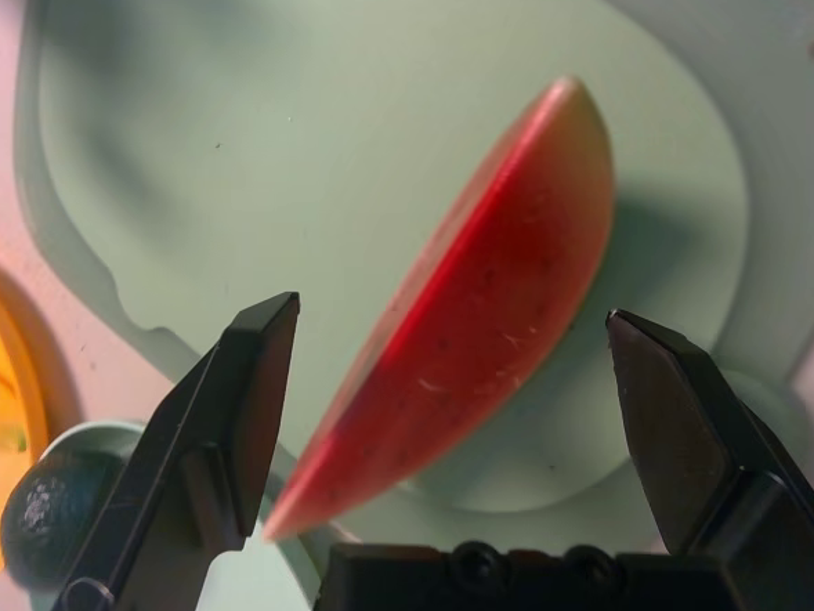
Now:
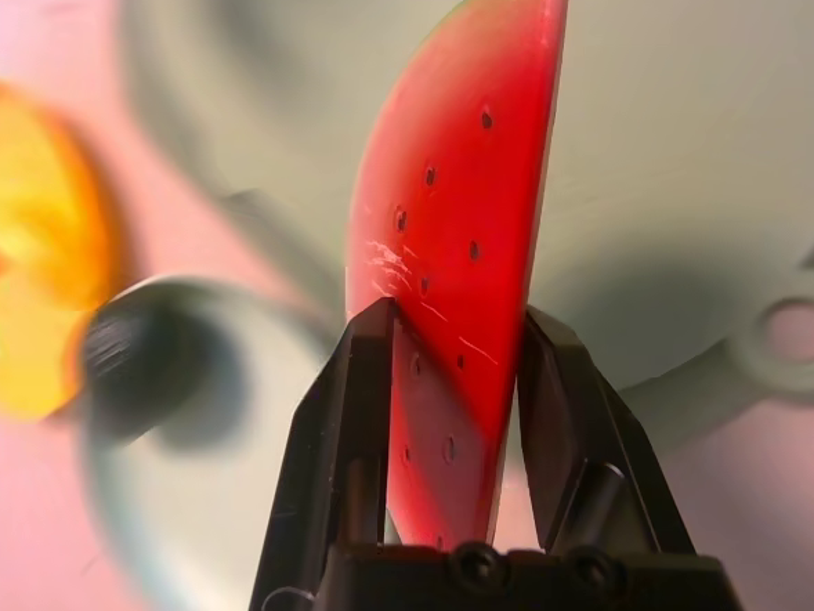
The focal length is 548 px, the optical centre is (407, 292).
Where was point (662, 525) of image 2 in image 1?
on the gripper
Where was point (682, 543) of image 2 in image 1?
on the gripper
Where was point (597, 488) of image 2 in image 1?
on the gripper
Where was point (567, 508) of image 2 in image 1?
on the gripper
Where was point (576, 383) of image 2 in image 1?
on the gripper
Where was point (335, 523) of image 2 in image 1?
on the gripper
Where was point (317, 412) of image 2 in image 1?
on the gripper
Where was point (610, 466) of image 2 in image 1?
on the gripper
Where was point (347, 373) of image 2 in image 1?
on the gripper
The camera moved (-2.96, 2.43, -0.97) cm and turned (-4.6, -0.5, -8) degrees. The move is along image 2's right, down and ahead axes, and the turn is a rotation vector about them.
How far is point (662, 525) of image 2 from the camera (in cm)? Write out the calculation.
Same point in image 1: it moves with the camera, so can't triangulate
Estimated depth ≈ 7.2 cm
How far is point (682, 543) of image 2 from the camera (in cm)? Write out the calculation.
Same point in image 1: it moves with the camera, so can't triangulate
Estimated depth ≈ 7.0 cm
